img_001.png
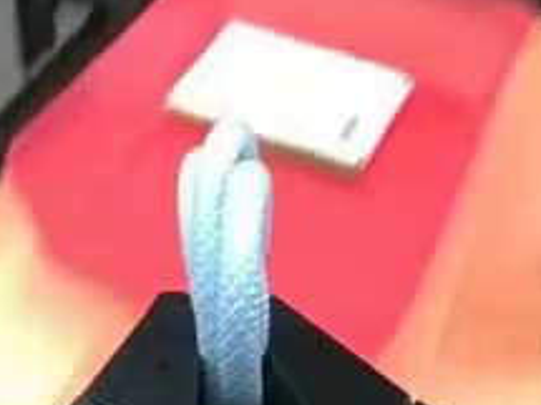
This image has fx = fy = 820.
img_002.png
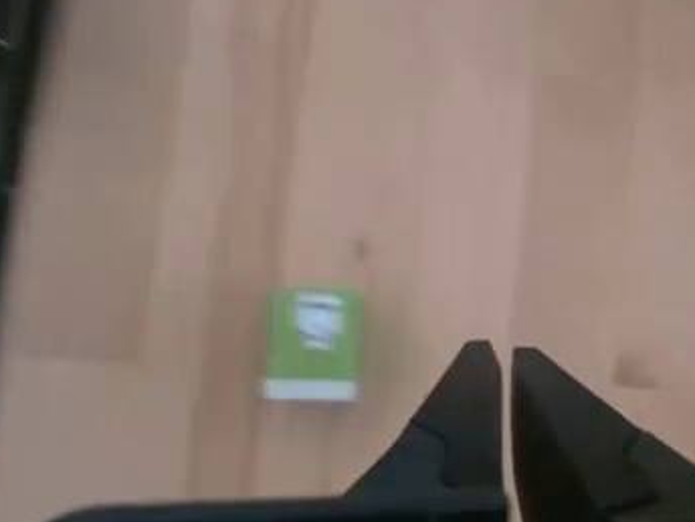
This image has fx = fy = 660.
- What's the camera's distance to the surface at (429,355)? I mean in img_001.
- Close to 387mm.
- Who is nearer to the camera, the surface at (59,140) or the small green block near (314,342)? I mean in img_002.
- Closer: the small green block near (314,342)
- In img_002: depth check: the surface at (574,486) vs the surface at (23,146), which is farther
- That would be the surface at (23,146).
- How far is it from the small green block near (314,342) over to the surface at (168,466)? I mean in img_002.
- 77mm
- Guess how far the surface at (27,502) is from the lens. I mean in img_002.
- Roughly 252mm.
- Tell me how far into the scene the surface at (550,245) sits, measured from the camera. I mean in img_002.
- Close to 263mm.
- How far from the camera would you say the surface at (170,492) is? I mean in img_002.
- 252mm from the camera.
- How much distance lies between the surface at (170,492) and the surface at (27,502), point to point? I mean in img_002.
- Approximately 48mm.
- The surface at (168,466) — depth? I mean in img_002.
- It's about 253mm away.
